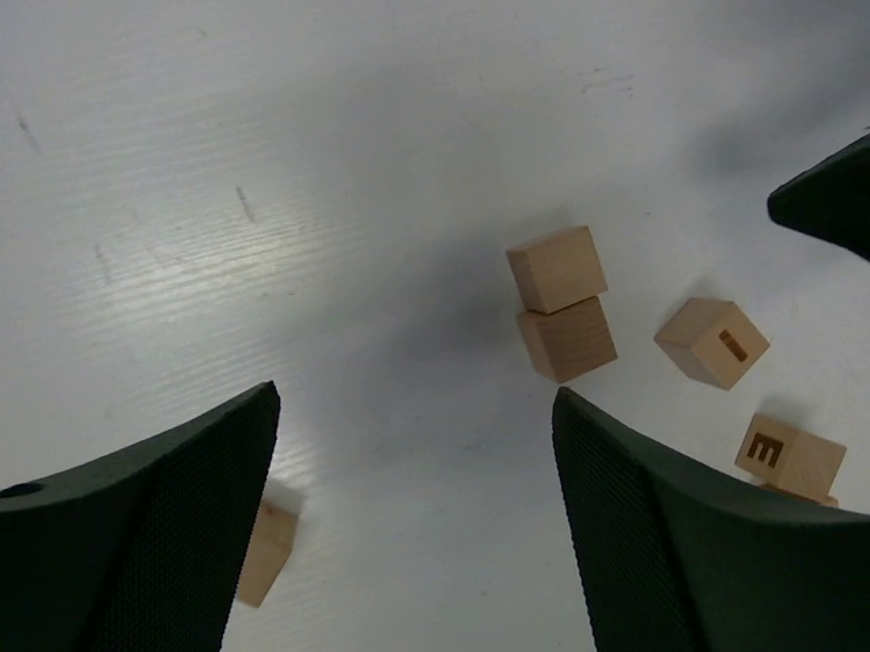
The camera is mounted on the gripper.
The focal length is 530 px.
Input: Would the tool's pointing direction hit within 0.05 m of the cube located at (568, 342)? (Y/N)
Output: N
Input: how far do I still have to push forward to be even with the cube located at (568, 342)
(Unit: m) Roughly is fine.
Output: 0.06
Input: Hey, is the slotted block located at (269, 546) within 0.09 m of your fingertips right now? (Y/N)
Output: N
